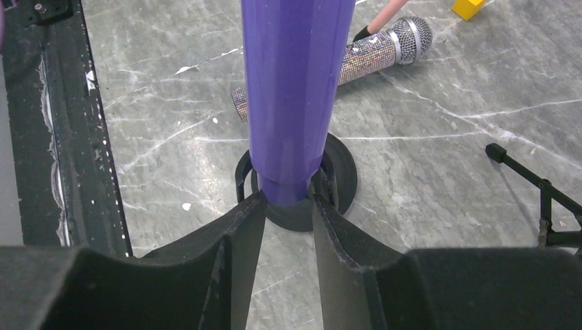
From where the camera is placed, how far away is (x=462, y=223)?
30.5cm

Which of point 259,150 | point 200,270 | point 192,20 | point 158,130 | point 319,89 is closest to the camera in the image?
point 200,270

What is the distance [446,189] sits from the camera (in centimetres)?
31.6

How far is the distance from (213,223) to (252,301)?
23.4cm

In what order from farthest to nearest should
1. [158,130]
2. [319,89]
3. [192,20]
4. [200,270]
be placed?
[192,20] → [158,130] → [319,89] → [200,270]

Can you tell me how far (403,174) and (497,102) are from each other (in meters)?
0.14

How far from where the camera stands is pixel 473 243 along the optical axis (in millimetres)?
300

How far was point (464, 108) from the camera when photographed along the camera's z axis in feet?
1.11

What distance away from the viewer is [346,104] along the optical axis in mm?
351

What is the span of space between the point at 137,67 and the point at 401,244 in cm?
39.2

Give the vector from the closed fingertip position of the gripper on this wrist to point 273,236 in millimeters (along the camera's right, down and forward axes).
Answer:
(-19, 59, 170)

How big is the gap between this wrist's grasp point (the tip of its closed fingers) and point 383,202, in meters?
0.20

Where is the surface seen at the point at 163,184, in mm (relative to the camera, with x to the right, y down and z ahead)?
(-156, 24, 347)

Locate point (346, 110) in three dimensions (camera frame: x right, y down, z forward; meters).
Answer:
(0.059, -0.062, 0.349)

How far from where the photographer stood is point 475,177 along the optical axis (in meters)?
0.32

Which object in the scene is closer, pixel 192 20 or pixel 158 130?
pixel 158 130

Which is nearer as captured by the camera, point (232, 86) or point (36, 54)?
point (232, 86)

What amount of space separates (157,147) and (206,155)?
0.210 feet

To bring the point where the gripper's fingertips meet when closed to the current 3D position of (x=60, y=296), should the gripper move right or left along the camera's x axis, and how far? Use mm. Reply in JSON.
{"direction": "left", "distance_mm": 20}

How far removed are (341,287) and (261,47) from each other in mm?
64

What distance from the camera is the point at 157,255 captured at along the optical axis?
0.245 ft

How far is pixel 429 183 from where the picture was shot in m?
0.32

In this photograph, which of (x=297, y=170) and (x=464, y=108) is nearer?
(x=297, y=170)

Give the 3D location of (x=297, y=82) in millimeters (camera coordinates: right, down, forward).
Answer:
(0, -24, 87)

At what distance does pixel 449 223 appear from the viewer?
307 mm

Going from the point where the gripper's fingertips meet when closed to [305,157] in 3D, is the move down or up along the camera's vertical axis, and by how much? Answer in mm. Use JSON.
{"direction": "up", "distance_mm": 21}

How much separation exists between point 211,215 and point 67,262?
0.31 meters
